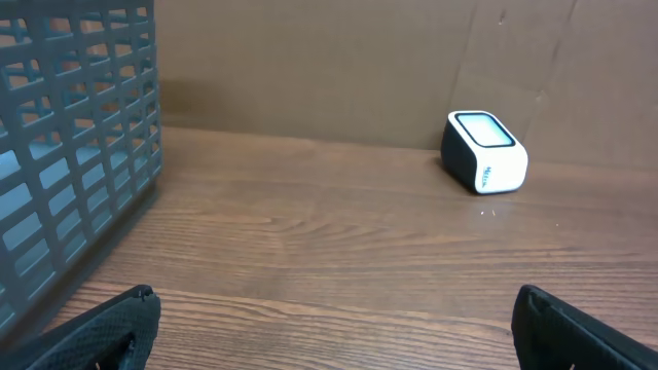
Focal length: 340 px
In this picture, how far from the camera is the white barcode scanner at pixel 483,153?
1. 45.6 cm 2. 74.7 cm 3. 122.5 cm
1.

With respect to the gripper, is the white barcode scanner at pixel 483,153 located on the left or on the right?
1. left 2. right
2.

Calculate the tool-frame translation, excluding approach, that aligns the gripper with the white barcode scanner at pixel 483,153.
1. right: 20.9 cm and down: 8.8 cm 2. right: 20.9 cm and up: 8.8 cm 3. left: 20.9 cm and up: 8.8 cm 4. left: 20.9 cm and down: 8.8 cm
1.

